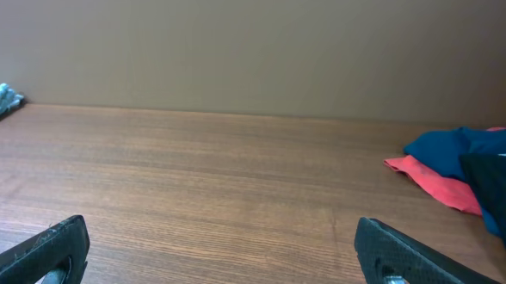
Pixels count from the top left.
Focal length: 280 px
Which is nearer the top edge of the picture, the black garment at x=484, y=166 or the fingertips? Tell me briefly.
The black garment at x=484, y=166 is nearer the top of the picture than the fingertips.

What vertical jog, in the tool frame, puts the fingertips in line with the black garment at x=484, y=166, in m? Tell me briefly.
Go 0.124 metres down.

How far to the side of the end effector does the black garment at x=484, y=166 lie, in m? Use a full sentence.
Measured sideways from the fingers, the position of the black garment at x=484, y=166 is 0.333 metres to the right.

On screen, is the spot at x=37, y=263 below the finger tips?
Yes.

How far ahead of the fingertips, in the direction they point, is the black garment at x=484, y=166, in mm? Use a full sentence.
The fingertips would draw level with the black garment at x=484, y=166 after a forward move of 239 millimetres.

